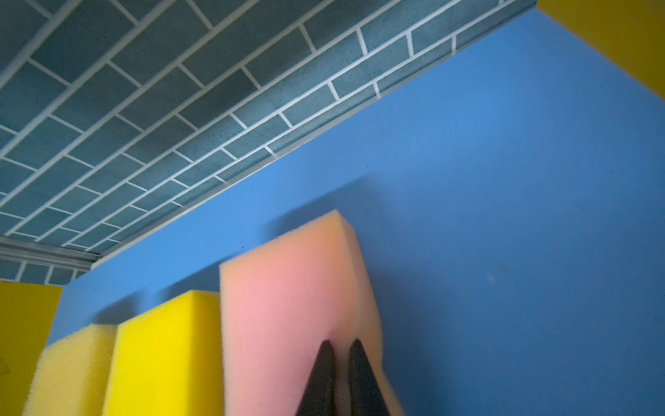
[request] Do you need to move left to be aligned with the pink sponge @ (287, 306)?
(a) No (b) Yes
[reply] b
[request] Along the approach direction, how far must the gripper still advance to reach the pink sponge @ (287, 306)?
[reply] 1.3 centimetres
